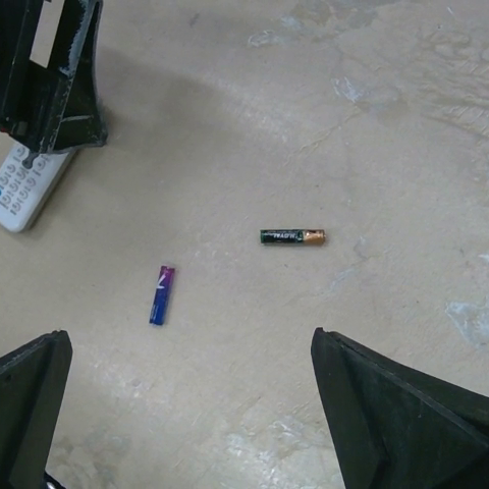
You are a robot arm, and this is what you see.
### Suppose the bluish-purple battery @ (161, 294) slid a tiny bit right within the picture. Would its on-screen distance from the gold-tinted battery @ (291, 236) grow?
no

### Suppose someone exchanges the positions of the gold-tinted battery @ (291, 236) and the bluish-purple battery @ (161, 294); where would the bluish-purple battery @ (161, 294) sit relative to the gold-tinted battery @ (291, 236) in the photo, right or left?
right

